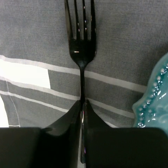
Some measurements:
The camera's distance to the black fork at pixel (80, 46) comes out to eleven centimetres.
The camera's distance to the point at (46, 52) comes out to fourteen centimetres.
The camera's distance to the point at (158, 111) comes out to ten centimetres.
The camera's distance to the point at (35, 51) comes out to fourteen centimetres.
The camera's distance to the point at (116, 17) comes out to ten centimetres.
